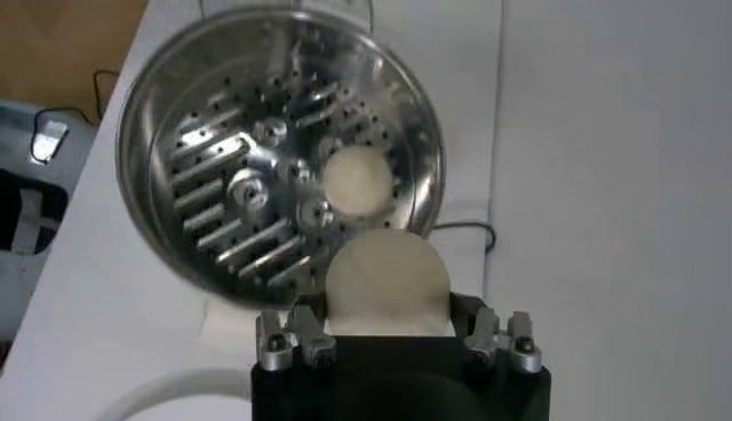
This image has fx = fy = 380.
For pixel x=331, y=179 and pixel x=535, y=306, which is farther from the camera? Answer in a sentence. Pixel x=535, y=306 is further.
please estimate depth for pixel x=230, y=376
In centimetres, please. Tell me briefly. 48.2 cm or so.
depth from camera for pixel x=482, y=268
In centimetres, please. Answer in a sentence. That's 60.4 cm.
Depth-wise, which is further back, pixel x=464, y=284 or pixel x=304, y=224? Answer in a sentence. That's pixel x=464, y=284.
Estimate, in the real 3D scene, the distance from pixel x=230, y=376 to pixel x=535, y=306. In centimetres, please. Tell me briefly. Roughly 46.3 cm in a straight line.
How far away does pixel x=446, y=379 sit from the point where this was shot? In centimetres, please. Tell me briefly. Maybe 13.8 cm.
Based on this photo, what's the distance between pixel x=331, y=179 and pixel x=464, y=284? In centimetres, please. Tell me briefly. Roughly 31.2 cm.
